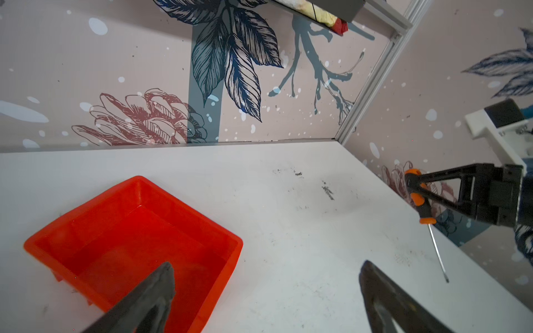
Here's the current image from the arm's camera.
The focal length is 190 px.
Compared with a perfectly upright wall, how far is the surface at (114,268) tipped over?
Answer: 87 degrees
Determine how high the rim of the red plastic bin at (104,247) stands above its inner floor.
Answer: 0.06 m
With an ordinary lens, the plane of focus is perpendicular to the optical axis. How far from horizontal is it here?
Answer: 54 degrees
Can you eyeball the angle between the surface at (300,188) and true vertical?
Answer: 90 degrees
